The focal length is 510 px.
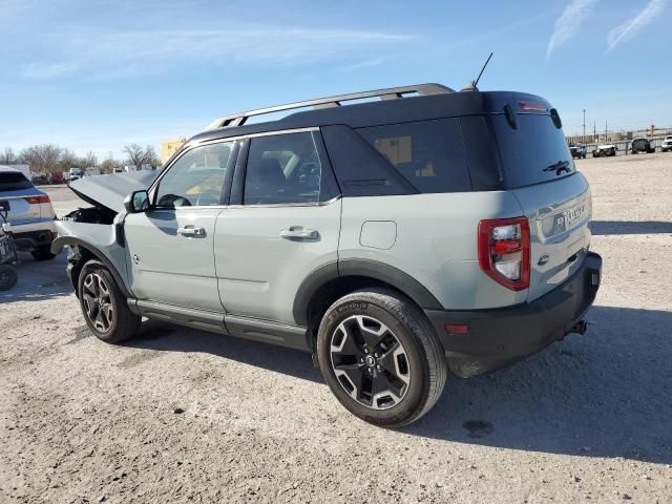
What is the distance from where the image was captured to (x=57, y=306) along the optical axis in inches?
256

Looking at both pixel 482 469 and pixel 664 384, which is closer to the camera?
pixel 482 469

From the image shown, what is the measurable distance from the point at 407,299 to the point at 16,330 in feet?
15.6

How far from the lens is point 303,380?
3.88 m

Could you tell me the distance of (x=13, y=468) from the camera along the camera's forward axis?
292 centimetres

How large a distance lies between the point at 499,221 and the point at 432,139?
24.0 inches

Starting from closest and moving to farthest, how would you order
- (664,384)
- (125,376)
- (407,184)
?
(407,184) → (664,384) → (125,376)

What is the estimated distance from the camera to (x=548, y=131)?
11.1 feet

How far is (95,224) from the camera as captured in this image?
4.78 meters

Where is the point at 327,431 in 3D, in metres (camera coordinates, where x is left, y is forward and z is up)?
(0.06, 3.15, -1.11)

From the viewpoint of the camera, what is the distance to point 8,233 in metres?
7.82

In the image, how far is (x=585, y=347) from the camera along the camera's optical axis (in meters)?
4.12

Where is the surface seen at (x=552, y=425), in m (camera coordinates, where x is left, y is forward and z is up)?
(-1.30, 3.05, -1.04)

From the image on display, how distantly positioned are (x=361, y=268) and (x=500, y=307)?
31.7 inches

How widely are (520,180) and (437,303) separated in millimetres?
821

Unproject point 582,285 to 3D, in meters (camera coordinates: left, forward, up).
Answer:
(-1.59, 3.29, -0.21)

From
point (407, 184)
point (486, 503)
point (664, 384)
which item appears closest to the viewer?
point (486, 503)

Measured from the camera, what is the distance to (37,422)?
3447 millimetres

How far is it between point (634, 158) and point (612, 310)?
43371 mm

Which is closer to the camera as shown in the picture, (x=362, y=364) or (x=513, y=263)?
(x=513, y=263)

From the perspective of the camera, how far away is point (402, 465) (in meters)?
2.75

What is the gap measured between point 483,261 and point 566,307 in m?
0.74

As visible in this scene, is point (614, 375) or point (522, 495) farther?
point (614, 375)
